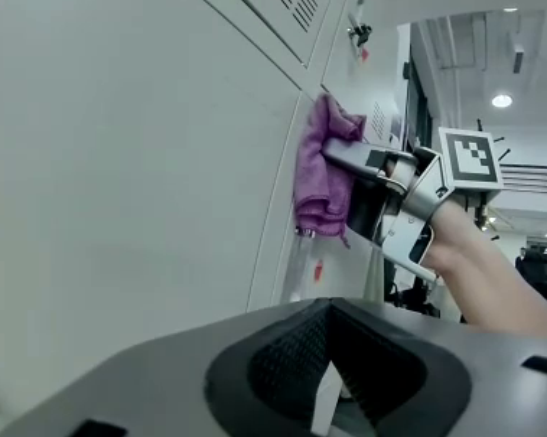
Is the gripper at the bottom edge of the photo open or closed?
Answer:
Open
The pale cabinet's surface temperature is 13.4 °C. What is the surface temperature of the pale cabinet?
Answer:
13.4 °C
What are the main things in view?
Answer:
Purple cloth, pale locker-like cabinet, hand-held gripper device, a forearm, square black-and-white marker, ceiling lights
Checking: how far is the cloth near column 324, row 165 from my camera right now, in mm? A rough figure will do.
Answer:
228mm
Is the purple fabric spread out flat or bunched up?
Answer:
The purple fabric is bunched up.
